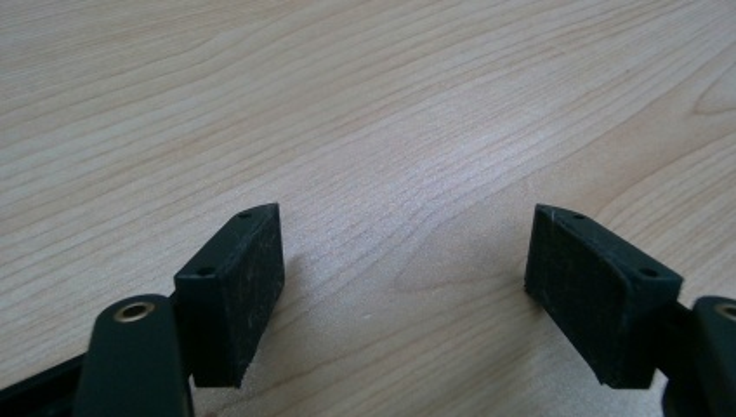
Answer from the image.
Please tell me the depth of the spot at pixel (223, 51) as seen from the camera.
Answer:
Roughly 154 millimeters.
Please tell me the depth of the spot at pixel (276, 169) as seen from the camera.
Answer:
Roughly 125 millimeters.
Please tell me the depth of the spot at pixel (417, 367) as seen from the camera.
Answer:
Roughly 95 millimeters.
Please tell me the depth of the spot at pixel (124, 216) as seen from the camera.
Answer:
Roughly 116 millimeters.
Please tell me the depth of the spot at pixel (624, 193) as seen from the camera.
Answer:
Roughly 120 millimeters.
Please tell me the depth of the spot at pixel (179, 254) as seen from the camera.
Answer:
Roughly 110 millimeters.
